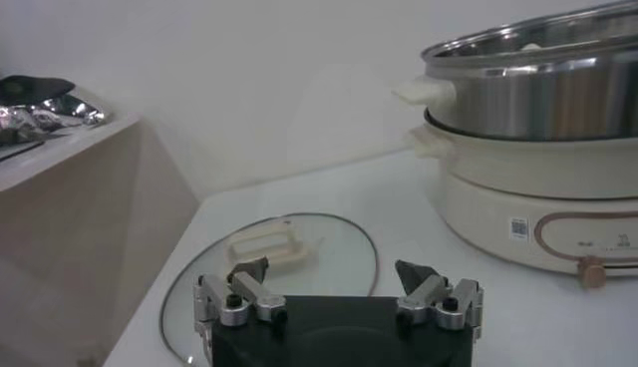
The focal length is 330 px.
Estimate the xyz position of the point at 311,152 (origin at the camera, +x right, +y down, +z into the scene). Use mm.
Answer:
(-20, -72, 710)

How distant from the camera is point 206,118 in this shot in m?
0.677

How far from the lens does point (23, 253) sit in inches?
31.27

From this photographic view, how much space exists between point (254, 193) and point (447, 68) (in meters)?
0.466

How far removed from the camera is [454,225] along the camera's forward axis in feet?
1.339

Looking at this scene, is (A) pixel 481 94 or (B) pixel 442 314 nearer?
(B) pixel 442 314

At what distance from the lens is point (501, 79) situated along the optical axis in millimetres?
268

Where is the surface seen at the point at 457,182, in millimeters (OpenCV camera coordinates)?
(154, -4, 370)

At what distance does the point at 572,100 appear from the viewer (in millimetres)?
244

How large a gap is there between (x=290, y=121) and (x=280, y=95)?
0.056 meters

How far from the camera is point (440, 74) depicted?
32.5 centimetres

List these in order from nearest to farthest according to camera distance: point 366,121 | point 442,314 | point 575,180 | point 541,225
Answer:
point 442,314 → point 575,180 → point 541,225 → point 366,121

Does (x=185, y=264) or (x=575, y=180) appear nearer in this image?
(x=575, y=180)

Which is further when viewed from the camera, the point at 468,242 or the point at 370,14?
the point at 370,14

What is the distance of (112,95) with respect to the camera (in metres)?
0.655

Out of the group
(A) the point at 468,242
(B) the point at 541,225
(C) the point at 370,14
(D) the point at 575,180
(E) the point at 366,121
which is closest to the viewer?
(D) the point at 575,180

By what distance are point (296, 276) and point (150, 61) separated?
1.682 ft

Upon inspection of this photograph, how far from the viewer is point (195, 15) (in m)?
0.601

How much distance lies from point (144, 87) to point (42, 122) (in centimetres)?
18.2

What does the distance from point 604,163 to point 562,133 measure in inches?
1.54

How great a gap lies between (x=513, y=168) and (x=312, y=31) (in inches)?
18.15

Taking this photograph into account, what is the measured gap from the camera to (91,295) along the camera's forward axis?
85.0cm

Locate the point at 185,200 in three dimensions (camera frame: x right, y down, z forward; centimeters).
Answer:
(-31.0, 3.6, 75.0)
